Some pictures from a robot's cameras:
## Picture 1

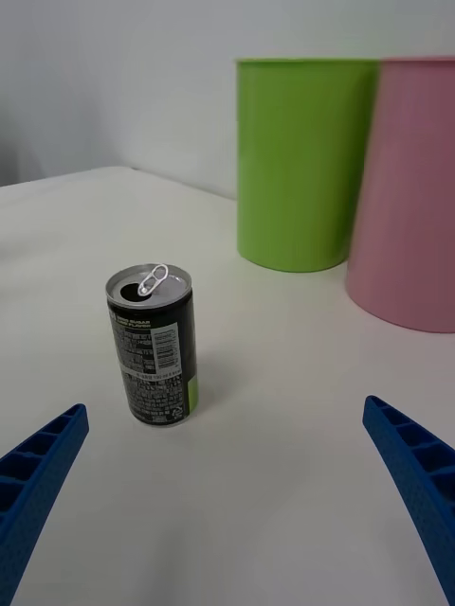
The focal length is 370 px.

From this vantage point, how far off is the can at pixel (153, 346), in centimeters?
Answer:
21.7 centimeters
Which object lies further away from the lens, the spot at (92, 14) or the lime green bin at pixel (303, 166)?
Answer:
the spot at (92, 14)
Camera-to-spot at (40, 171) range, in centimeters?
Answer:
117.4 centimeters
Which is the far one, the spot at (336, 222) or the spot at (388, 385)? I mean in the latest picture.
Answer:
the spot at (336, 222)
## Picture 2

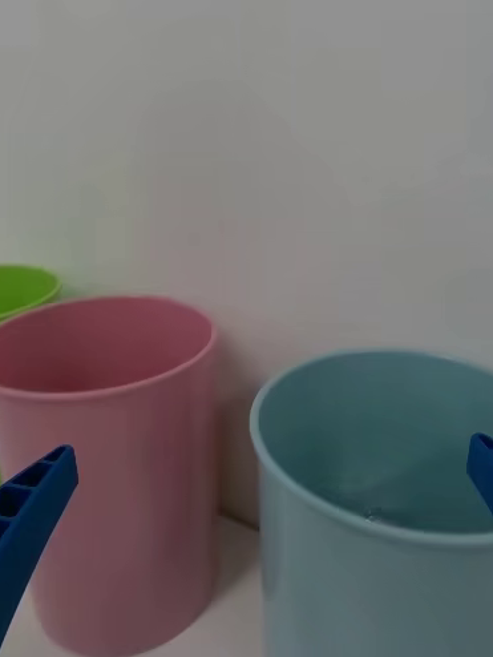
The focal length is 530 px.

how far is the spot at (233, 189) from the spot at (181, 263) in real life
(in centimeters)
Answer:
8.3 centimeters
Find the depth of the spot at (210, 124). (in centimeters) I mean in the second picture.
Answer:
37.6 centimeters
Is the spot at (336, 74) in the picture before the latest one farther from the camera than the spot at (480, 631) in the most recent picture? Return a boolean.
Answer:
true
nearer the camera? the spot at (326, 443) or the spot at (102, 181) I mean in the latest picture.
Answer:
the spot at (326, 443)
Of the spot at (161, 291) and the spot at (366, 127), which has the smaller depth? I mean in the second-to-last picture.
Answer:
the spot at (161, 291)
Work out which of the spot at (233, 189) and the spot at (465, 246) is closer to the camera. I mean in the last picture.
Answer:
the spot at (465, 246)
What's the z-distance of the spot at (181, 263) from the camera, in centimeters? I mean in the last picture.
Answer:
43.5 centimeters
